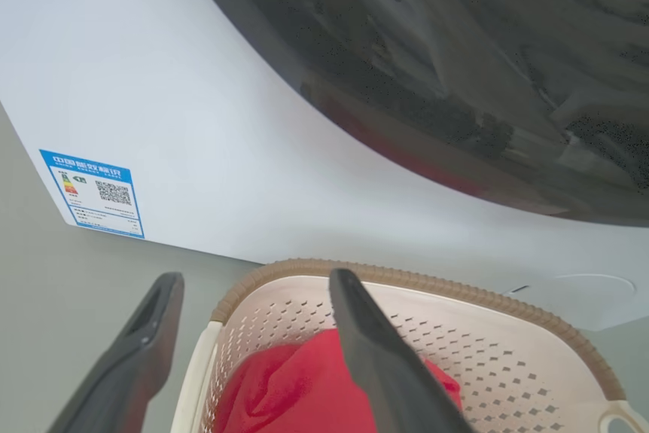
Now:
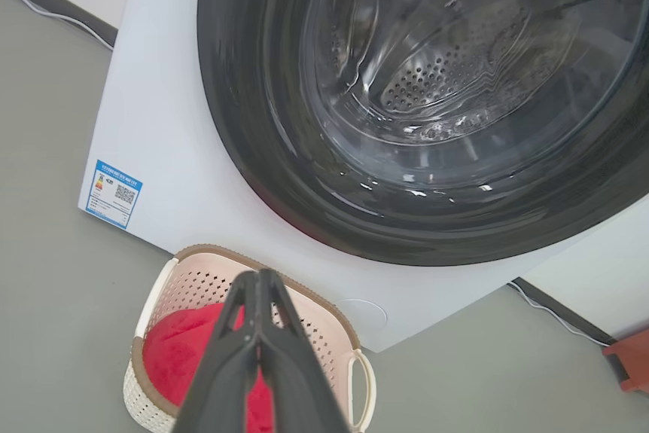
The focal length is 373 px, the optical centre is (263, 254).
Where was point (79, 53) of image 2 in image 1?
out of view
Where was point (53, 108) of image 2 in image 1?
hidden
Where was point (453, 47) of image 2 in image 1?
out of view
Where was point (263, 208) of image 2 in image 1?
[358, 168]
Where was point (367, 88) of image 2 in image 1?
out of view
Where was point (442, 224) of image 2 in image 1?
out of view
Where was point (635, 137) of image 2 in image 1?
out of view
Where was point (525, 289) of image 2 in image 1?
out of view
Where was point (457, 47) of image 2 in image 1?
out of view
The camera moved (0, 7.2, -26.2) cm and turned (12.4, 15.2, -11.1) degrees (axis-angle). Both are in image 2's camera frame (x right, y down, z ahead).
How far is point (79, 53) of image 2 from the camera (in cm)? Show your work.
Match in image 1: out of view, so can't triangulate
Depth ≈ 97.3 cm
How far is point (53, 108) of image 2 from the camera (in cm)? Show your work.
Match in image 1: hidden, so can't triangulate
Depth ≈ 80.0 cm
